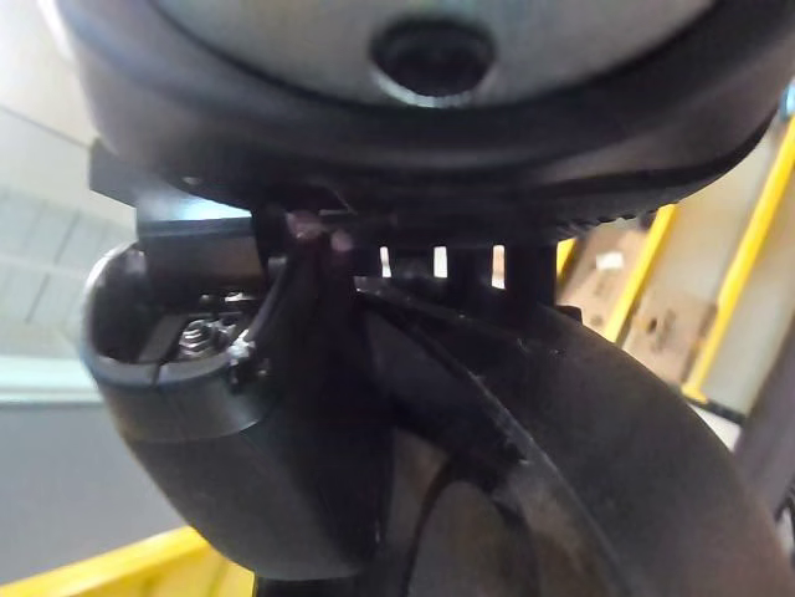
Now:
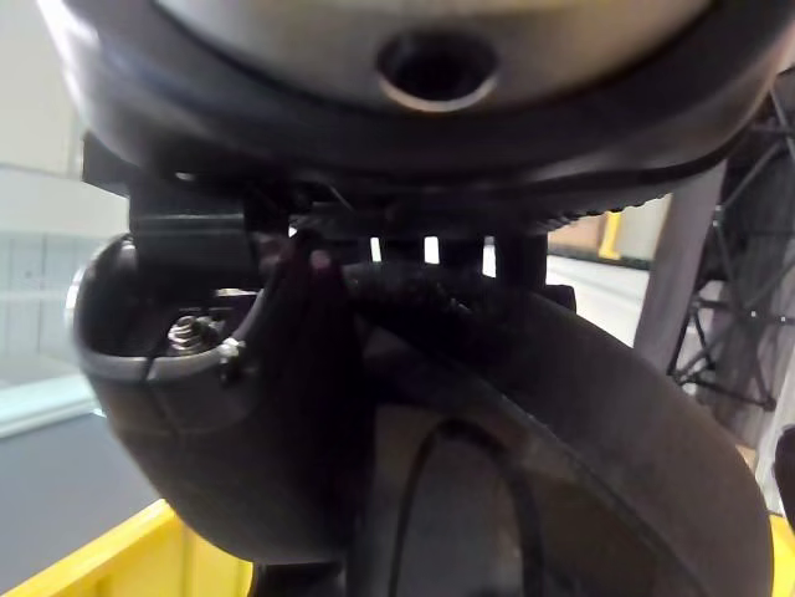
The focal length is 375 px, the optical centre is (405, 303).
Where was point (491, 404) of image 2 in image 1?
moved
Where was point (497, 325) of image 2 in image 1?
moved
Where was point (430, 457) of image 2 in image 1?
moved
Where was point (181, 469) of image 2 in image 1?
on the gripper
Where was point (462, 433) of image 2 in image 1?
moved
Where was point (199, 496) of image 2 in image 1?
on the gripper
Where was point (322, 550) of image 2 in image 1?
on the gripper
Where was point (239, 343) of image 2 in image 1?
moved
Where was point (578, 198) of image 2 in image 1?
on the gripper
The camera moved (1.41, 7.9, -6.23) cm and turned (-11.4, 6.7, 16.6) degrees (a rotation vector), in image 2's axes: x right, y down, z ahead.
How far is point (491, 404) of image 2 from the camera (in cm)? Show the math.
Same point in image 1: it moved, so can't triangulate
Depth ≈ 7.7 cm
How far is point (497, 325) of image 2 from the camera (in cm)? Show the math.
Same point in image 1: it moved, so can't triangulate
Depth ≈ 8.7 cm
